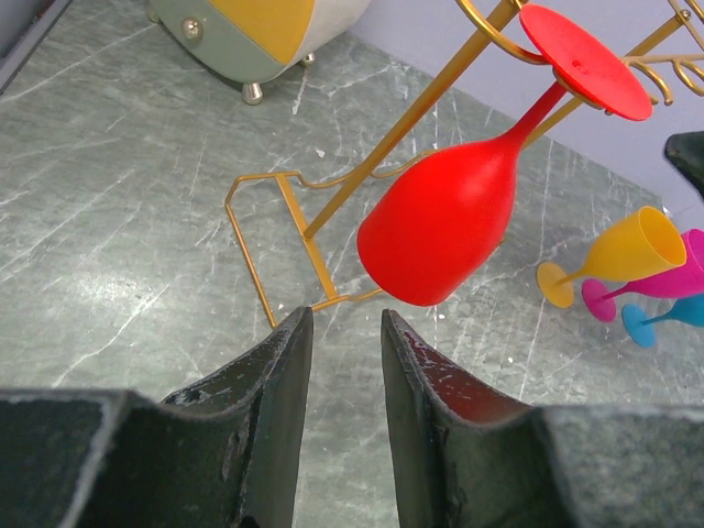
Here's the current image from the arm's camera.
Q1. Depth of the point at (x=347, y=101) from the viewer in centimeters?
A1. 62.0 centimeters

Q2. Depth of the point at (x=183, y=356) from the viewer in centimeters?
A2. 38.5 centimeters

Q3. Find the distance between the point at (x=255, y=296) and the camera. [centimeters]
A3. 43.8 centimeters

